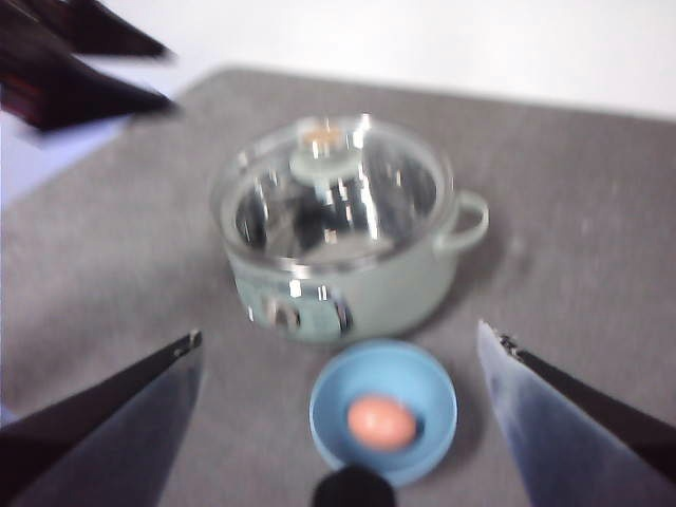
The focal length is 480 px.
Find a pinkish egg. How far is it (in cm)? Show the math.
Pixel: (380, 421)
Edge pixels: (348, 423), (416, 423)
Apparent size = 416 − 348 = 68 px
Physical size ≈ 5.9 cm
Distance = focal length × physical size / apparent size = 480 × 5.9 / 68 = 41.6 cm
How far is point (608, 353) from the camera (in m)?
0.448
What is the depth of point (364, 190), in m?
0.538
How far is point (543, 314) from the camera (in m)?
0.488
